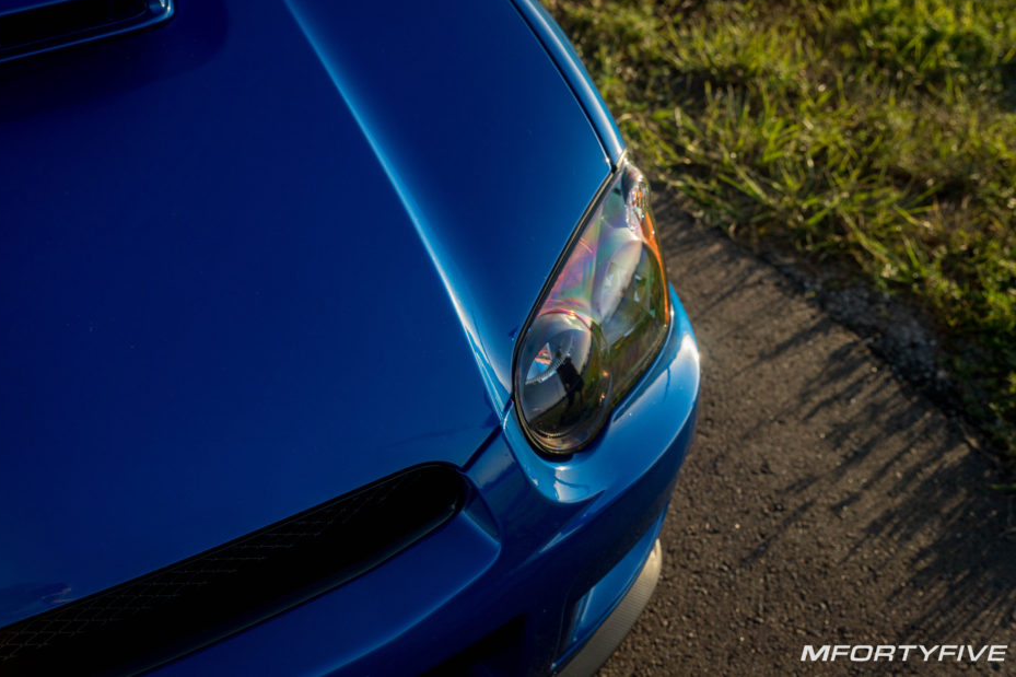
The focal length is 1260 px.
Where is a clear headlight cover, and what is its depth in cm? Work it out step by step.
Position in the image: (594, 319)
Edges: (547, 452), (643, 178)
Size in pixels = √((643 - 547)² + (452 - 178)²) = 290 px
Physical size ≈ 43.0 cm
Distance from the camera = focal length × physical size / size in pixels = 1260 × 43.0 / 290 = 186.8 cm
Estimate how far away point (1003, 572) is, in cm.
242.7
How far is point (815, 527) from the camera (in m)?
2.498
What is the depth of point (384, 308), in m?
1.698
